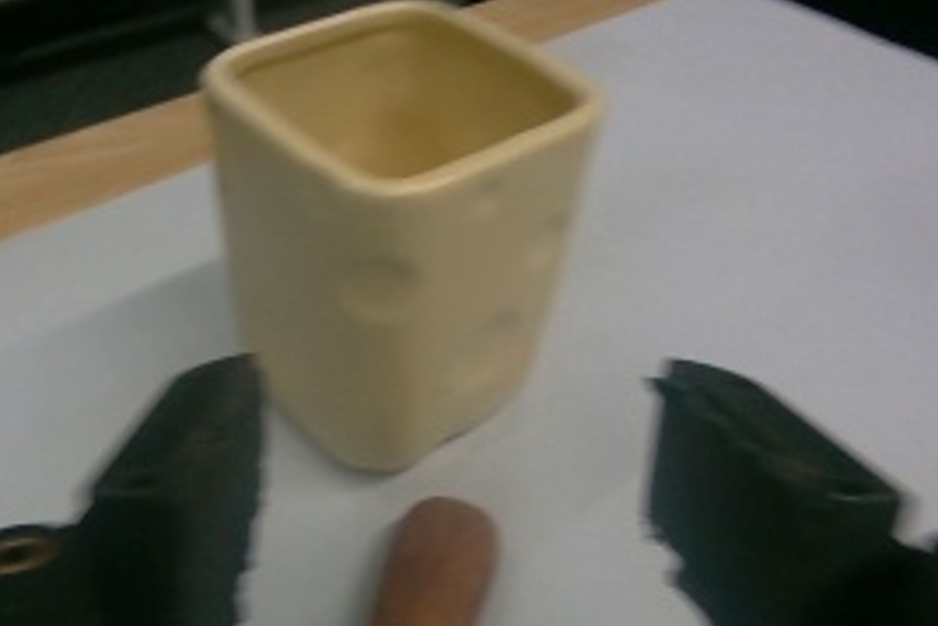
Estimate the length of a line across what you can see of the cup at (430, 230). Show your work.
Physical size ≈ 9.9 cm
Endpoints: (228, 261), (570, 210)
Size in the image = sqrt((570 - 228)^2 + (261 - 210)^2) = 346 px
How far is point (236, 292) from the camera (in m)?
0.238
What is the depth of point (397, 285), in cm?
18.0
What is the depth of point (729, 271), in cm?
32.5
